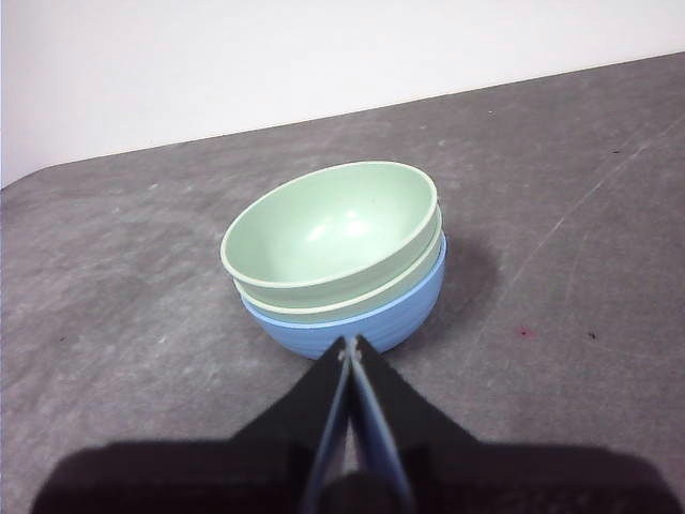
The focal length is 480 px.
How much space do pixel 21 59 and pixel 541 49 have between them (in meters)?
0.857

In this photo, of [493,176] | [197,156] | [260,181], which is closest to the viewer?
[493,176]

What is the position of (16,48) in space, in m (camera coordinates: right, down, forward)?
(-0.579, -0.358, 0.832)

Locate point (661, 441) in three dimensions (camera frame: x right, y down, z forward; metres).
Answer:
(0.141, 0.085, 0.219)

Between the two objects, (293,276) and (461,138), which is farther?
(461,138)

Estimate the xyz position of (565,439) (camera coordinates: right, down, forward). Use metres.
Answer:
(0.102, 0.088, 0.232)

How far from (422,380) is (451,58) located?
554 millimetres

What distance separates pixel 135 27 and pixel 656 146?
75.1 centimetres

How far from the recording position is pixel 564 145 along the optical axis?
0.490 meters

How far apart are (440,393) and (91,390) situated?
25.0 centimetres

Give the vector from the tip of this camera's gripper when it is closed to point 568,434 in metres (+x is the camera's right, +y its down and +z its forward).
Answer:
(0.104, 0.057, 0.110)

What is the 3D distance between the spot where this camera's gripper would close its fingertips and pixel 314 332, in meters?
0.141

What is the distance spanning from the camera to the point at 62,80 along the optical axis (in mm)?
854

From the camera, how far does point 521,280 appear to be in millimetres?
336

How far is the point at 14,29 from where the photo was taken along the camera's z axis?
2.664 ft

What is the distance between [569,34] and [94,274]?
656 millimetres

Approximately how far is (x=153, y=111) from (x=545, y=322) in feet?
2.578

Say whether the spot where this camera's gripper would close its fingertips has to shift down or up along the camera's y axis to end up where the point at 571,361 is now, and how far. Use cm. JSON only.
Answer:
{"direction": "down", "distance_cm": 2.9}

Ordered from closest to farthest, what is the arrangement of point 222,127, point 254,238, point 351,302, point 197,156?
point 351,302 → point 254,238 → point 197,156 → point 222,127

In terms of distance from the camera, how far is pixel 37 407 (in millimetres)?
348

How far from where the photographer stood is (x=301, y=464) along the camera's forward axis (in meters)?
0.066

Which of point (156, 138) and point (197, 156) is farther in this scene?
point (156, 138)

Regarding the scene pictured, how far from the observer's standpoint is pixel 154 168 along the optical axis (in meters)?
0.795

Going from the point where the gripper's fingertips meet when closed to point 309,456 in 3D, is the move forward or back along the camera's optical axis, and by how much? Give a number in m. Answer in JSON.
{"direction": "back", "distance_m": 0.050}

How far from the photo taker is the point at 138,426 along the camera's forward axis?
308mm

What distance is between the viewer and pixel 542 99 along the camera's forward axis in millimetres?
615

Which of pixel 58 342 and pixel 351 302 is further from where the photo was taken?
pixel 58 342
